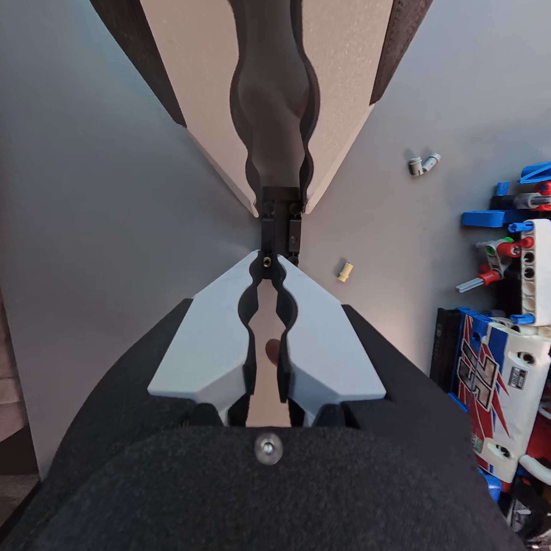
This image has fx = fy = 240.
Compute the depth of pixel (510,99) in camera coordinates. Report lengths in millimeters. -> approx. 140 mm
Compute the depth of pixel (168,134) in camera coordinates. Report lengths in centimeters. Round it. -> approx. 14 cm
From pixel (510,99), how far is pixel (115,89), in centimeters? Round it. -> approx. 22 cm
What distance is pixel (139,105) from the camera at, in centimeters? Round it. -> approx. 13 cm
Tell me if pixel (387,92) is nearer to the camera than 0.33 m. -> yes
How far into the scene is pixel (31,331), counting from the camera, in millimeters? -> approx. 168 mm
